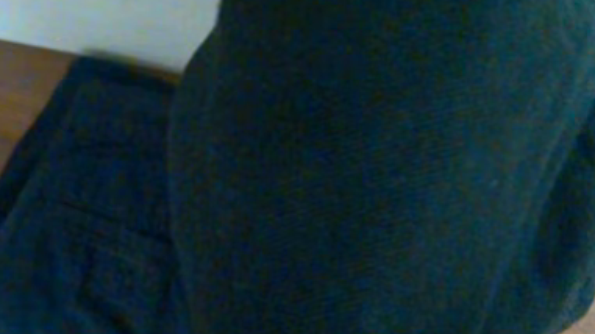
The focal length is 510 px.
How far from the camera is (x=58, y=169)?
0.340 metres

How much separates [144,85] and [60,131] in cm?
7.0

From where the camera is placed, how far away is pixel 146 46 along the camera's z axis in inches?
14.89

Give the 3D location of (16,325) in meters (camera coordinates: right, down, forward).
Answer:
(-0.179, 0.100, 0.303)

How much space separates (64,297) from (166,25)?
0.190 m

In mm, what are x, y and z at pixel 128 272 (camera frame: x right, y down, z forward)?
(-106, 66, 308)

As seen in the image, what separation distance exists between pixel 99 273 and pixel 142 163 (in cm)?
7.9

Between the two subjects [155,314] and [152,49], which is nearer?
[155,314]

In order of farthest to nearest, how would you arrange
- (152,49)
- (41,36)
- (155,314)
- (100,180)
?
(41,36) > (152,49) > (100,180) > (155,314)

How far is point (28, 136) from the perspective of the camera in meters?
0.373

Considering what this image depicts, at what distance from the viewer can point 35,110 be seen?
15.80 inches

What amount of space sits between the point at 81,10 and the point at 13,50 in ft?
0.393

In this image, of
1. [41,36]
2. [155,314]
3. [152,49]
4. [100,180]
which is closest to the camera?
[155,314]

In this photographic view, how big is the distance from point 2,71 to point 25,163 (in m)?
0.116

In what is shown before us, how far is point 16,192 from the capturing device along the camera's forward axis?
0.346 m

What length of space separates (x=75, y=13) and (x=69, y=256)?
0.578 feet

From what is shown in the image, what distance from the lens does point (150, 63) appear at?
397mm

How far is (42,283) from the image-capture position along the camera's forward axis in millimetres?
310

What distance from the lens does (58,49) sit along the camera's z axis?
42.3 cm

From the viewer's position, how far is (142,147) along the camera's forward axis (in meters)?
0.343

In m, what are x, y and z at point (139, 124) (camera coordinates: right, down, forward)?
(-0.111, -0.030, 0.352)

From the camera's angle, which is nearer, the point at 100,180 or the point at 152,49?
the point at 100,180
